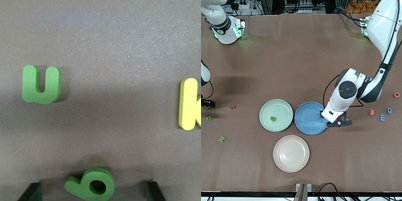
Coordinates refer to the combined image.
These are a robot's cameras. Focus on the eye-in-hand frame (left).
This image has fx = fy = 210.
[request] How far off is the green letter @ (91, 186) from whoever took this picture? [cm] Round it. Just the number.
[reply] 14
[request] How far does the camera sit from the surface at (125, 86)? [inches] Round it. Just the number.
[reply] 5
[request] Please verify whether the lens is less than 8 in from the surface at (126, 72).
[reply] yes
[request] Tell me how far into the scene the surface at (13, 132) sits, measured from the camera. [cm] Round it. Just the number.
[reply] 15
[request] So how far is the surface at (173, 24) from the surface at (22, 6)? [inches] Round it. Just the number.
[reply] 4
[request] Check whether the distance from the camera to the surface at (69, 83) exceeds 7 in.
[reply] no
